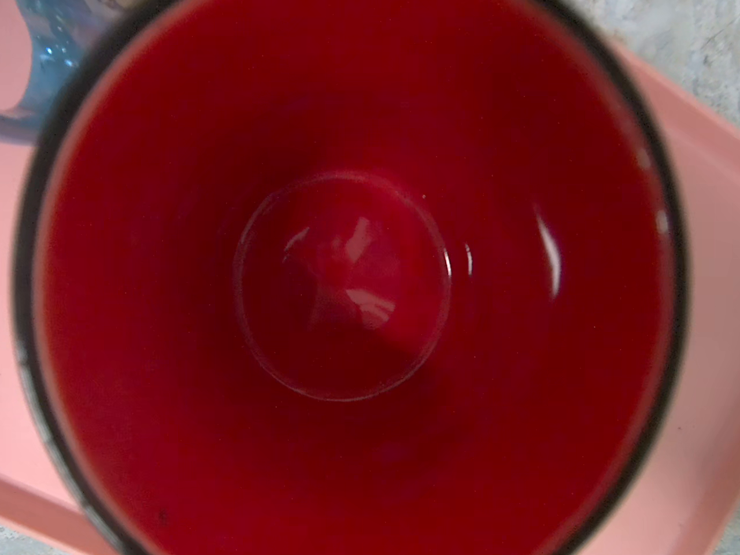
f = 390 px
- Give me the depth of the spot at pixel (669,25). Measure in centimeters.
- 19.3 centimeters
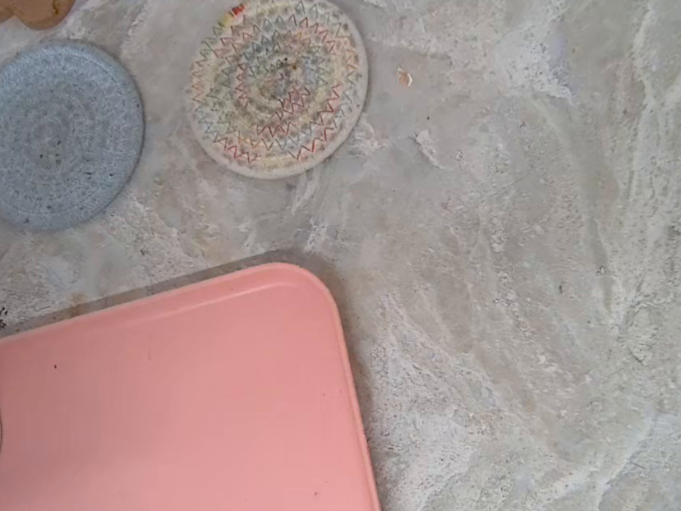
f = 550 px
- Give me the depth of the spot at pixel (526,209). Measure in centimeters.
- 28.7 centimeters
